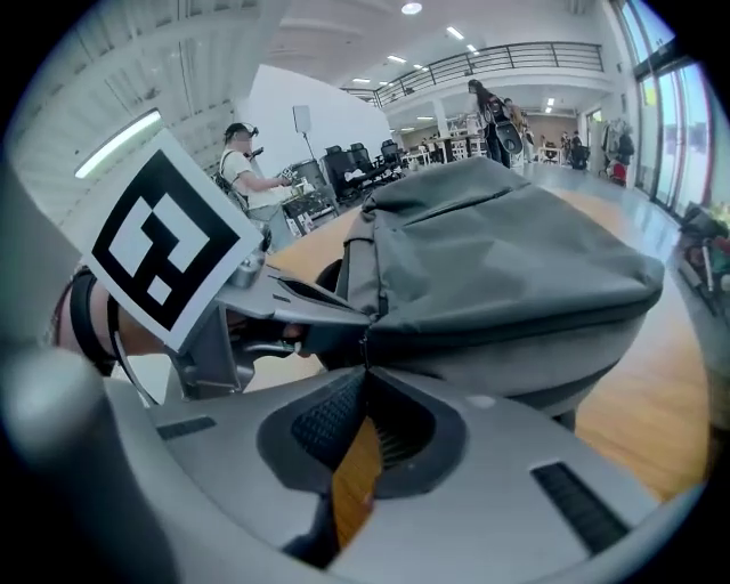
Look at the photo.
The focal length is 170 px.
<question>How far back from the lens is pixel (301, 169) in centimetres? Round it. Number only.</question>
<answer>232</answer>
<question>What depth would a depth sensor at the camera report for pixel (476, 285) in centimetres? Round it. Number only.</question>
<answer>14</answer>
<question>How far does pixel (412, 399) lie from the point of view of this shot in centimetres? Round it. Number only.</question>
<answer>7</answer>
<question>How distant is pixel (353, 193) from pixel (243, 277) in centimetres? Round it. Number only.</question>
<answer>335</answer>
<question>Is pixel (513, 254) more in the foreground than pixel (353, 193)?</question>
<answer>yes</answer>
